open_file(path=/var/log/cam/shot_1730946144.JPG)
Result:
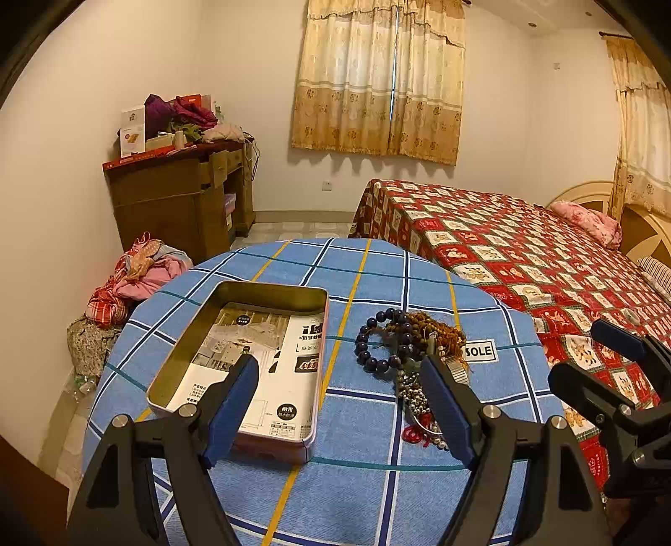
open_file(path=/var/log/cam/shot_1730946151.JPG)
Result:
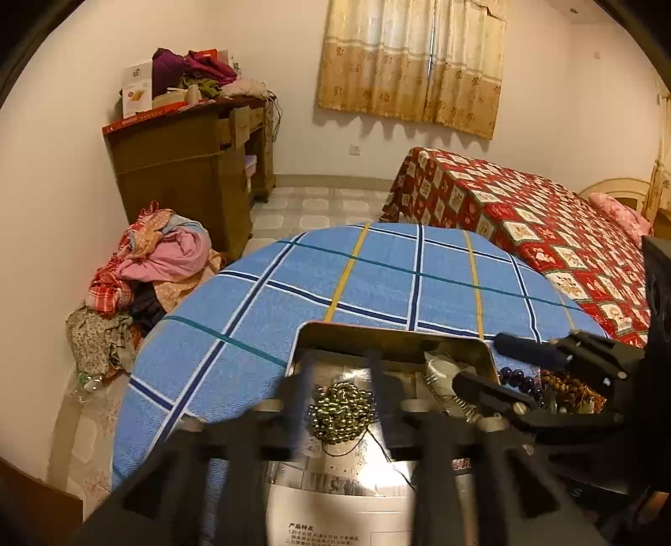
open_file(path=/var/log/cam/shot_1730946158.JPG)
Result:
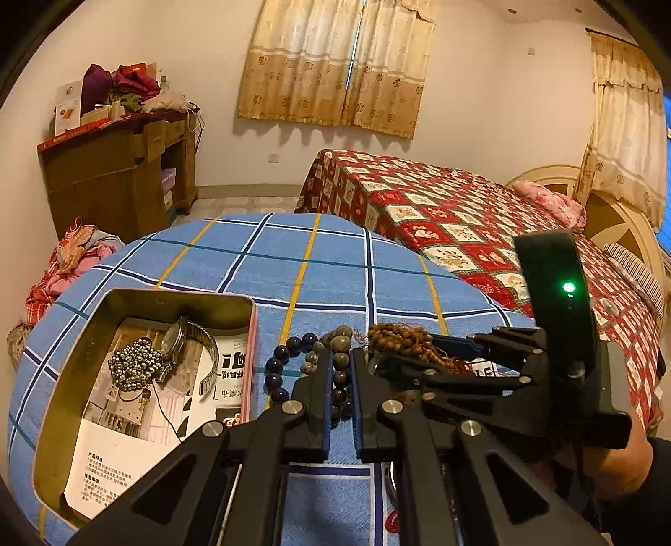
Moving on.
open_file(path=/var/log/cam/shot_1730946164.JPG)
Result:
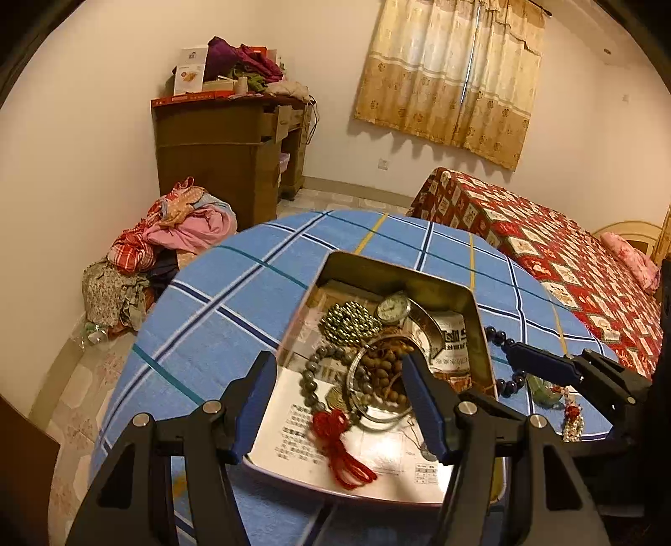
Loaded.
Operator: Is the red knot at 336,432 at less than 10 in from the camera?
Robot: Yes
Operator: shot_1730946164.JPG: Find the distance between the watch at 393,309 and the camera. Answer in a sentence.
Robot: That's 9 in.
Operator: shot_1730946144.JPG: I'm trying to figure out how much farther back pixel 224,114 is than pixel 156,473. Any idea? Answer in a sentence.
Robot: I'd say 60 in.
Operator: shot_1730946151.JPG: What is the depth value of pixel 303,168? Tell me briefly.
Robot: 78 in, roughly.
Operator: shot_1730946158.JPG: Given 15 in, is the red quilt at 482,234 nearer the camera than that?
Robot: No
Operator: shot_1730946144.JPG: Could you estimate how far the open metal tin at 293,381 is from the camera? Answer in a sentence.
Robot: The camera is 10 in from the open metal tin at 293,381.
